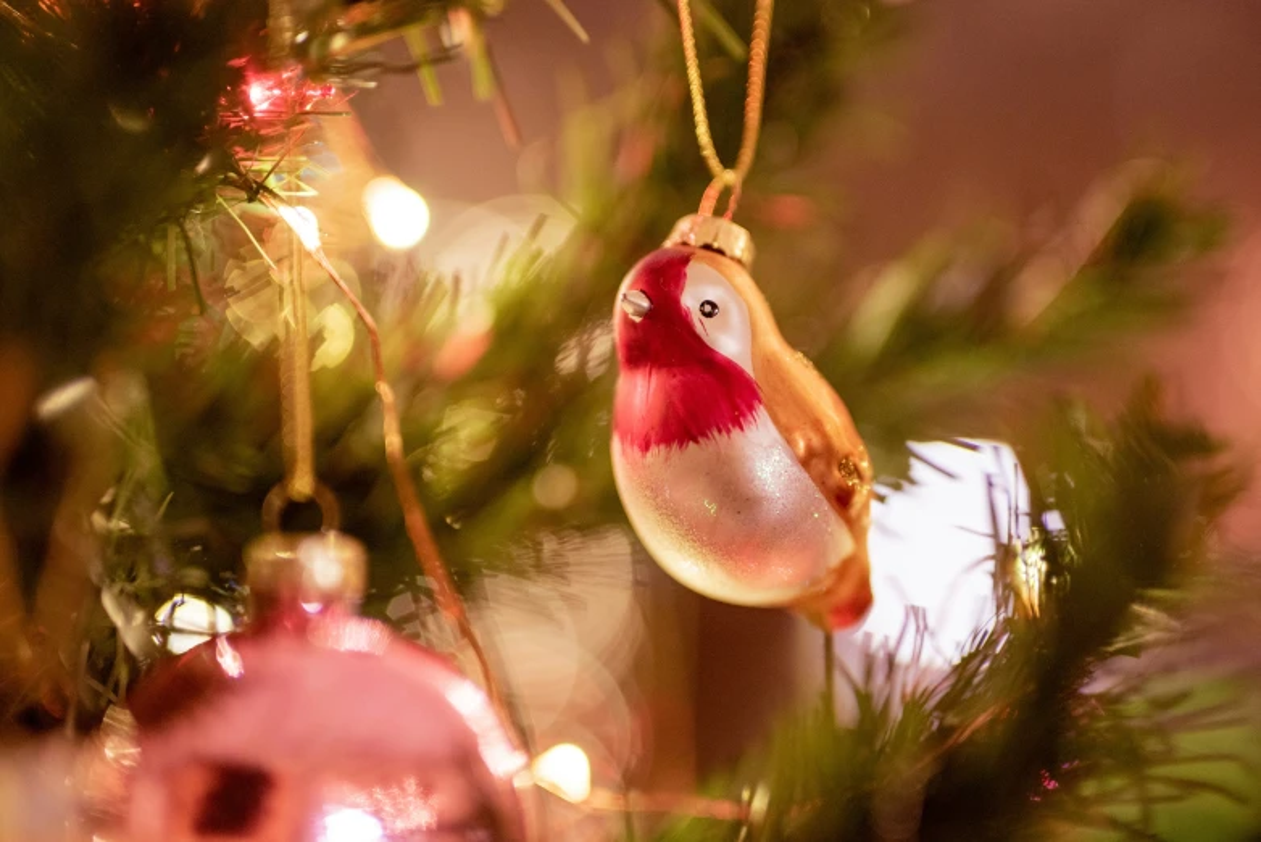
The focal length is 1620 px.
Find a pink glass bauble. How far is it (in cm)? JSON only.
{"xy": [318, 723], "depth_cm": 23.6}
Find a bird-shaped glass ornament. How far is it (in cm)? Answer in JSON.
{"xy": [734, 437], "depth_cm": 26.3}
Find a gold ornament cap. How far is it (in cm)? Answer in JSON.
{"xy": [305, 570], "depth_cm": 25.4}
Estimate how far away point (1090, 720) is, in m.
0.246
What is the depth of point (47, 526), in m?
0.269
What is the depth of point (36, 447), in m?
0.268
